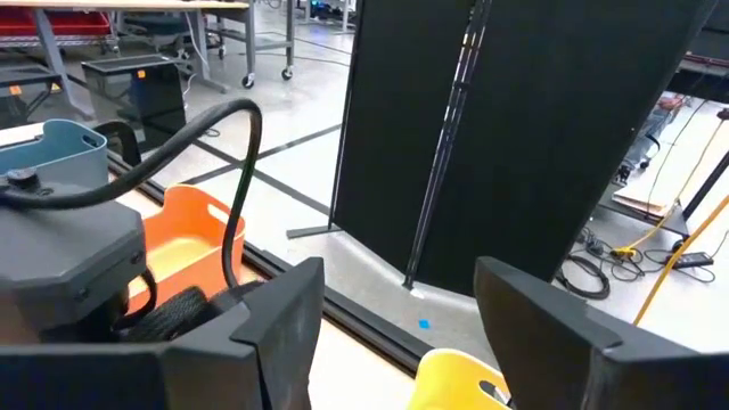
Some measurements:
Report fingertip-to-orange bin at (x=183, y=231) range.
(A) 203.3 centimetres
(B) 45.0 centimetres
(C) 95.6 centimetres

B

